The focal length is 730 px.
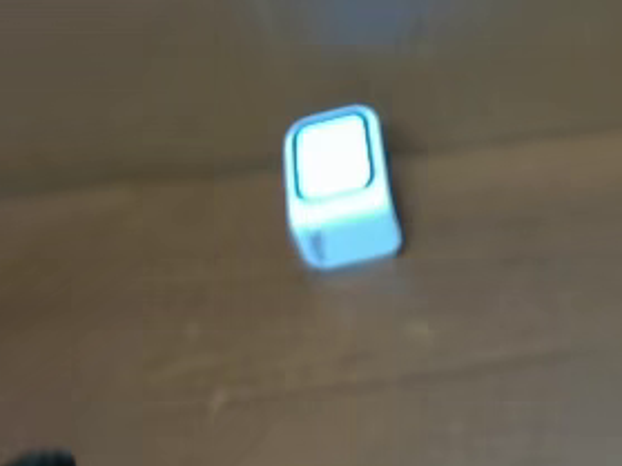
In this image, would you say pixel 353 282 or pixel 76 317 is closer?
pixel 353 282

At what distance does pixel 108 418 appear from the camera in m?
0.626

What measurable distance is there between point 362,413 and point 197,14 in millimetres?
415

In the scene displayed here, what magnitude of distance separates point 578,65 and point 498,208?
0.150 m

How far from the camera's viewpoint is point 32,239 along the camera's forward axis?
0.876 metres

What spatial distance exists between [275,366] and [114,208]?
0.354 metres

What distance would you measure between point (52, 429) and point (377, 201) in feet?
1.084

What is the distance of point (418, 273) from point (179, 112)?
345 millimetres

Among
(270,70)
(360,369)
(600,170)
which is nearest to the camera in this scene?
(360,369)

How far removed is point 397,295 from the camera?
608mm

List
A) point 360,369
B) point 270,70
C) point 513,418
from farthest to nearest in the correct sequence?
point 270,70, point 360,369, point 513,418

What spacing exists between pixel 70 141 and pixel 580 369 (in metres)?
0.651

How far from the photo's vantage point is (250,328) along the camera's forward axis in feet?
2.107

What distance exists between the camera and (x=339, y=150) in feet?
2.129

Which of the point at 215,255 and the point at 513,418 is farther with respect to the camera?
the point at 215,255

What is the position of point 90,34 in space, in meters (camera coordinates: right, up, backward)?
(-0.219, 0.201, -0.773)

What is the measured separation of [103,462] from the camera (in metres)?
0.593

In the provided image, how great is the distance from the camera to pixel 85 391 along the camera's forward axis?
659 mm

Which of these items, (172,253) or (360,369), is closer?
(360,369)

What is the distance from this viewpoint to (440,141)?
732 mm

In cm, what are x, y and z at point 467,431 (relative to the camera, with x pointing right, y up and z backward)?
(10.9, -13.7, -49.0)

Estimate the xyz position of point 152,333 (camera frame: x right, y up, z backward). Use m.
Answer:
(-0.139, -0.091, -0.684)

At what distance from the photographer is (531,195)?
0.635m
